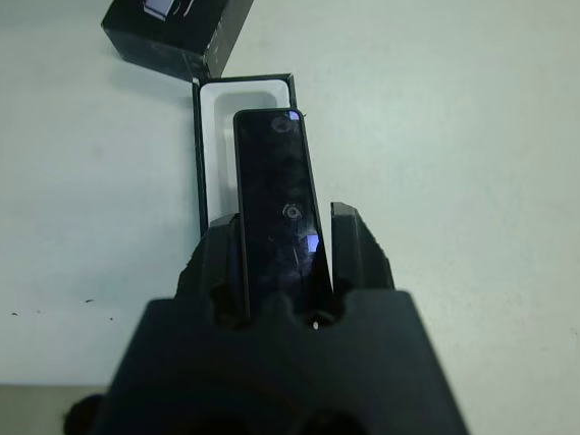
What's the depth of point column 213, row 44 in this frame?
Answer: Roughly 15.1 cm
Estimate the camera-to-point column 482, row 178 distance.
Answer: Roughly 17.4 cm
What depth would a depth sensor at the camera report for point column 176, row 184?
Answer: Roughly 16.3 cm
